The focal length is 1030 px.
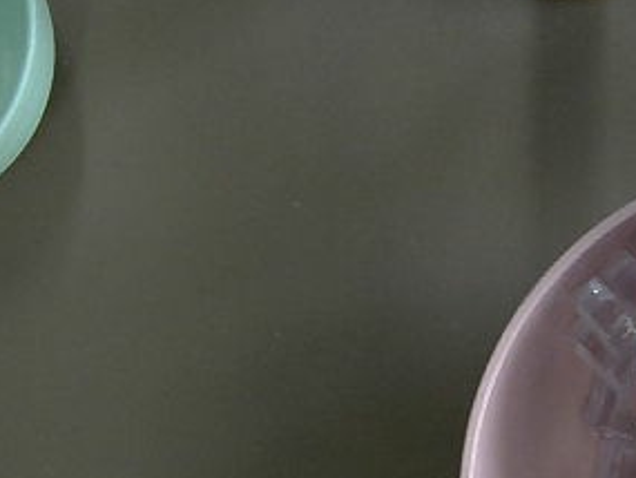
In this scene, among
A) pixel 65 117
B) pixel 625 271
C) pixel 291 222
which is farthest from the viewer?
pixel 65 117

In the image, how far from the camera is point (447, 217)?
393 millimetres

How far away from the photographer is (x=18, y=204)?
0.430 metres

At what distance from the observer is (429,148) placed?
39.9 cm

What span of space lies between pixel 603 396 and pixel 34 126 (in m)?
0.230

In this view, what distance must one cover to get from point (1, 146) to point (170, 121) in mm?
69

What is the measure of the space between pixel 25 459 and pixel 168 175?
123mm

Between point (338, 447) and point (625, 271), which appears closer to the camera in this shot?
point (625, 271)

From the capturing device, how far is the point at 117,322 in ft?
1.358

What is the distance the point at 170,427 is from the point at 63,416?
0.043 m

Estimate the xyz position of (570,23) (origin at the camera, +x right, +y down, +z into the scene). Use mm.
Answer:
(97, -83, 395)

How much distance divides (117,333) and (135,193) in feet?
0.183

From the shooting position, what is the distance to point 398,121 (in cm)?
40.3

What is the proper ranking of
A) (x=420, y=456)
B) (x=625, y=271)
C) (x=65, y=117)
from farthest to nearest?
(x=65, y=117) > (x=420, y=456) > (x=625, y=271)

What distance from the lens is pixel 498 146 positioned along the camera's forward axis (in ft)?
1.290

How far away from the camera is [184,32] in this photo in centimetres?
42.7

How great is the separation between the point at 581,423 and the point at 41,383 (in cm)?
21.0

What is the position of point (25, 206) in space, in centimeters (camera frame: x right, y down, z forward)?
(-11.5, -1.2, 42.9)

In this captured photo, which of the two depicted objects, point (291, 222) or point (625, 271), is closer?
point (625, 271)

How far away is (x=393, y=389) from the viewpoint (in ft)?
1.269

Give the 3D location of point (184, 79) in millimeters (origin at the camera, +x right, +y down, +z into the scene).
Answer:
(-52, -63, 424)

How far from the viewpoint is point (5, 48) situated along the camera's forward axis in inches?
16.91
